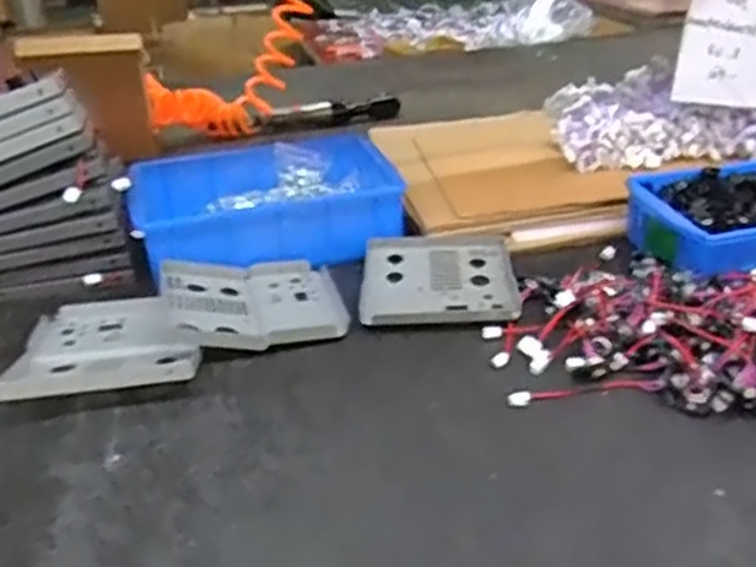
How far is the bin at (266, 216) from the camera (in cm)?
94.3
